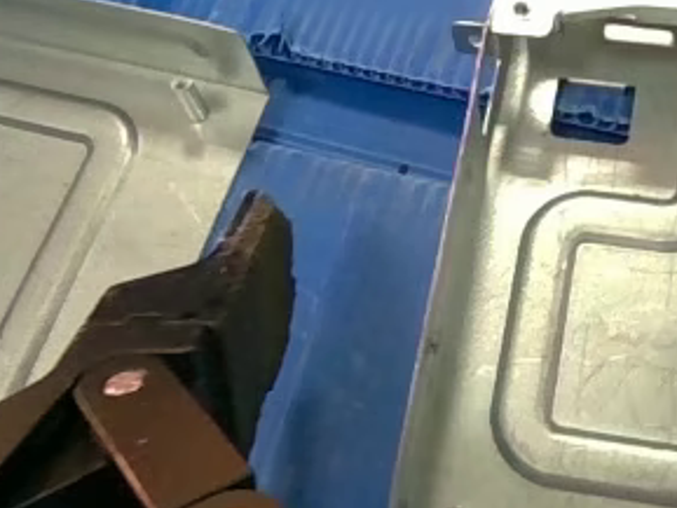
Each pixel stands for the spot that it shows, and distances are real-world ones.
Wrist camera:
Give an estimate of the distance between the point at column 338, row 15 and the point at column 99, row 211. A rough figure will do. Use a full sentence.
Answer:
The straight-line distance between the point at column 338, row 15 and the point at column 99, row 211 is 7 centimetres.
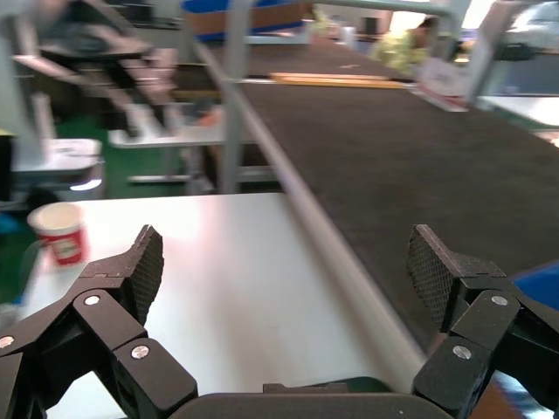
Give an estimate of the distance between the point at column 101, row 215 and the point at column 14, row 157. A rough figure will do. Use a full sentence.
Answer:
The straight-line distance between the point at column 101, row 215 and the point at column 14, row 157 is 110 centimetres.
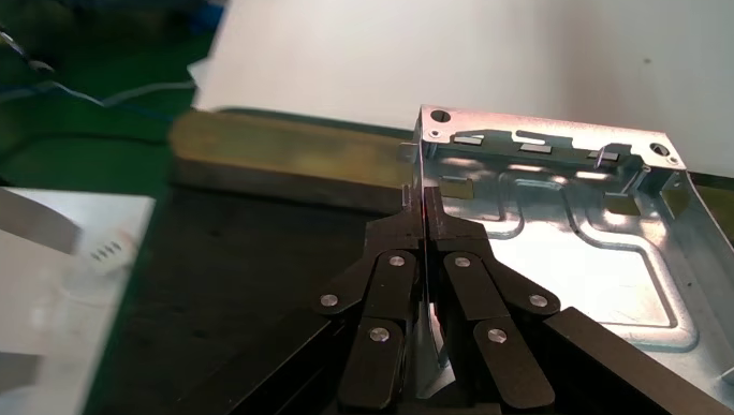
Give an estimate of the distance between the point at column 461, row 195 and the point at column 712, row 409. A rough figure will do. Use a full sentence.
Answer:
The straight-line distance between the point at column 461, row 195 and the point at column 712, row 409 is 12 centimetres.
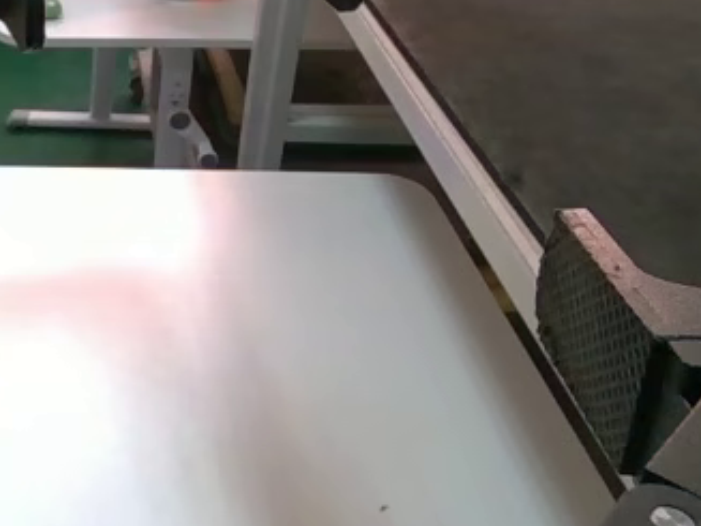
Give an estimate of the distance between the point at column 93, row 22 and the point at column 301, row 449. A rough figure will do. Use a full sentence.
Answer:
The straight-line distance between the point at column 93, row 22 and the point at column 301, row 449 is 96 centimetres.
